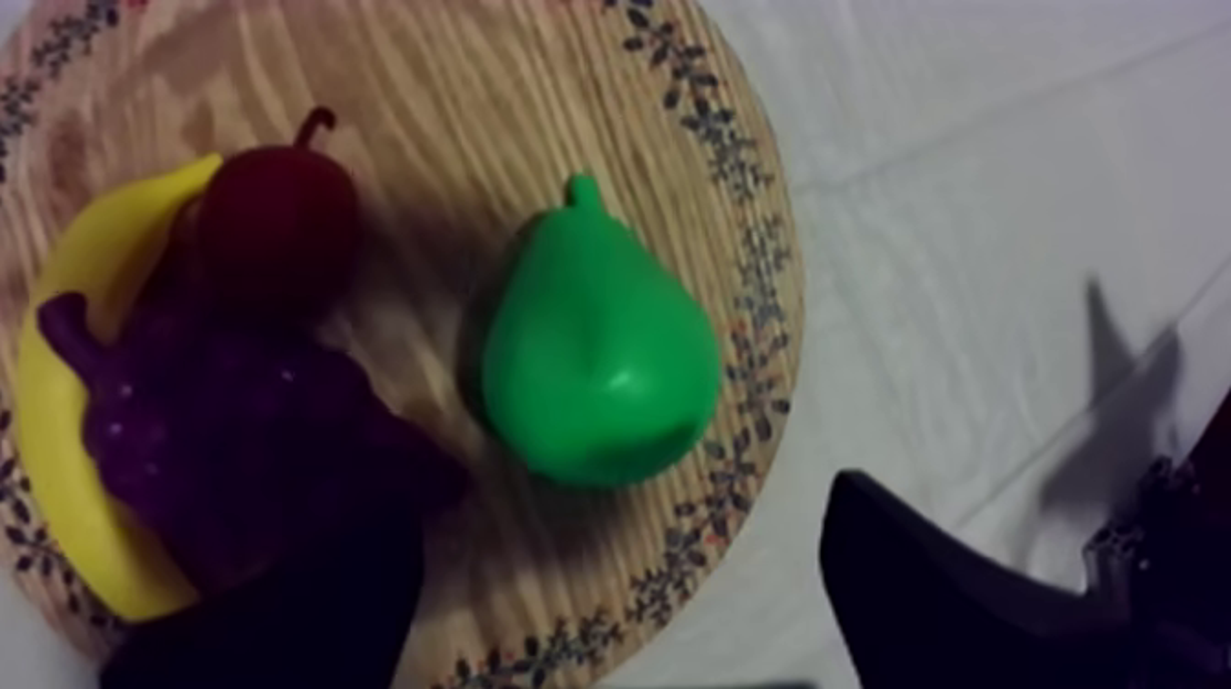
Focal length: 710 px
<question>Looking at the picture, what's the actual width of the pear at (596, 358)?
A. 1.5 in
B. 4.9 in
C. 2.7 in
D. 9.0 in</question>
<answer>C</answer>
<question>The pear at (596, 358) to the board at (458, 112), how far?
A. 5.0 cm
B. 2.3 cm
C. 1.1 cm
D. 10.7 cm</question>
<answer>D</answer>
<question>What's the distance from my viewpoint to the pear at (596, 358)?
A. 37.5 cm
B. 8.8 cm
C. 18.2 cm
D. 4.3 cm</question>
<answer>C</answer>
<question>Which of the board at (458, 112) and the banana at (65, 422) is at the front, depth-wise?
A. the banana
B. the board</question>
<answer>A</answer>
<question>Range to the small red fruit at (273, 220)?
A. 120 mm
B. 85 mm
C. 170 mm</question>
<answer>C</answer>
